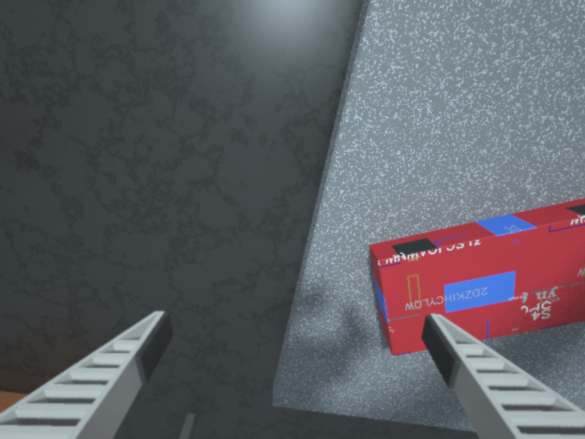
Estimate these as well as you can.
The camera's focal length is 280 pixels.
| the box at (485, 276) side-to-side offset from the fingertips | Right 15.2cm. |
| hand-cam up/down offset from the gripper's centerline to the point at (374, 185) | Up 1.1cm. |
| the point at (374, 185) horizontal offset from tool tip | Right 6.2cm. |
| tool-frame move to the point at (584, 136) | Right 21.8cm, then up 5.0cm, then forward 14.9cm. |
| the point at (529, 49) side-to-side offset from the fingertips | Right 15.8cm. |
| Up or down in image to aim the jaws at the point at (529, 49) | Up. |
